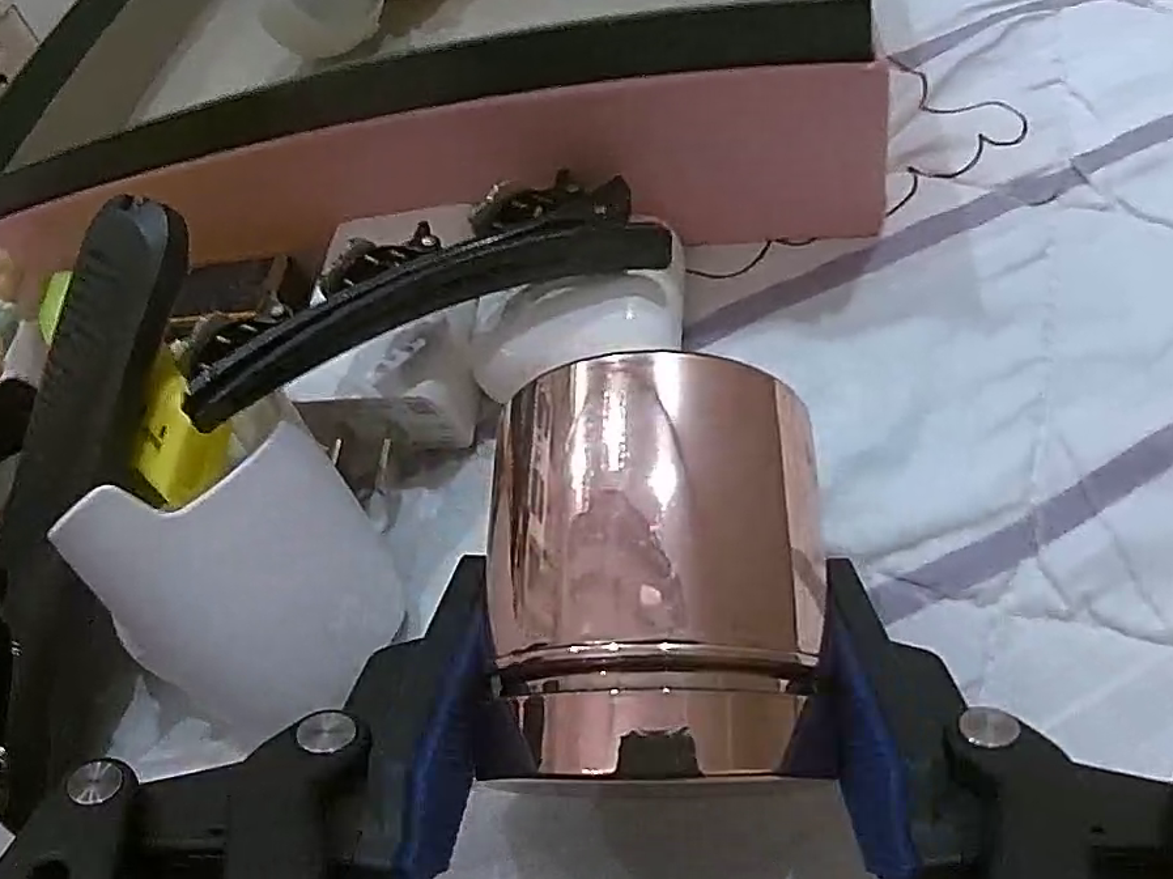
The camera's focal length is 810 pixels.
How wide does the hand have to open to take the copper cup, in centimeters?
4.3
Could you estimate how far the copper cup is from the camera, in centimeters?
9.6
